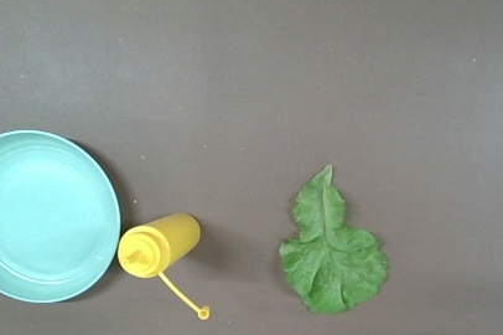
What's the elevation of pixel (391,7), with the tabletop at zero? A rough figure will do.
Its height is 0 cm.
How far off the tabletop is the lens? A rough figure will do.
The camera is at 56 cm.
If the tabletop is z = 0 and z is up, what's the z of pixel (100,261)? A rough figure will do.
It's 2 cm up.
